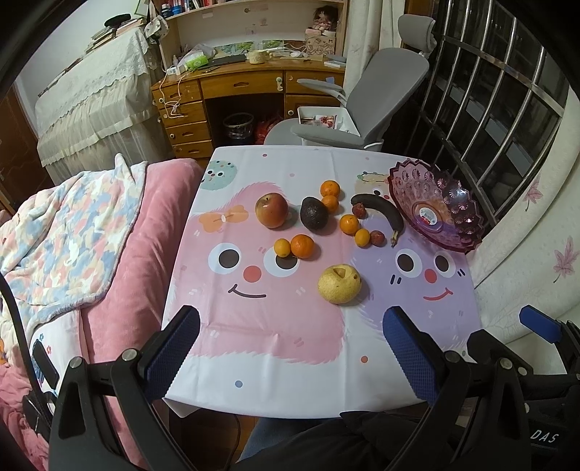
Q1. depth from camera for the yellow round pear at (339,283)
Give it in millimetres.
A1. approx. 336 millimetres

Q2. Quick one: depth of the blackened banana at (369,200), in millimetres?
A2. approx. 470 millimetres

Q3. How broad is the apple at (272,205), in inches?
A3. approx. 2.5 inches

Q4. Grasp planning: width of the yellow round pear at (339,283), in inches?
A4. approx. 2.8 inches

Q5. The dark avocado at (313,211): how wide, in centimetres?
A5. approx. 5.5 centimetres

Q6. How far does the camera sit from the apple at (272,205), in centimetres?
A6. approx. 41.9 centimetres

